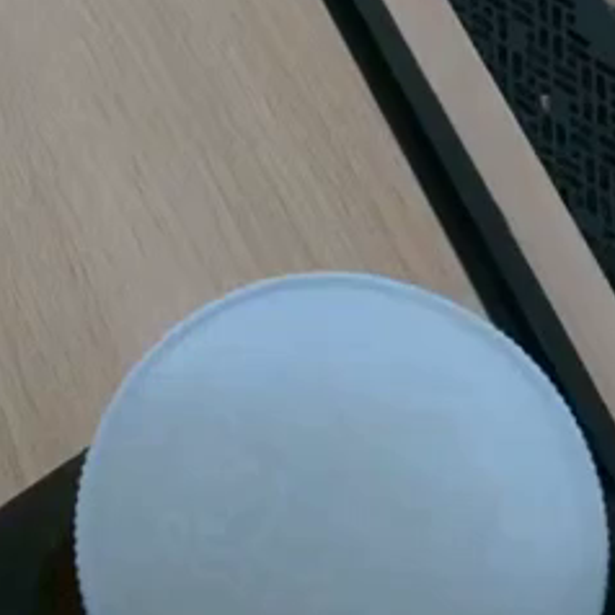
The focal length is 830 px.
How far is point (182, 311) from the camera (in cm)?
13.4
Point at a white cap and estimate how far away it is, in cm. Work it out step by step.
Position in the image: (344, 523)
Edges: (76, 533), (603, 533)
Size in pixels = 603 - 76 = 527 px
Actual size ~ 4.4 cm
Distance = focal length * actual size / size in pixels = 830 * 4.4 / 527 = 6.9 cm
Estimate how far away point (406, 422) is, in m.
0.070
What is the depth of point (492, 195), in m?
0.167
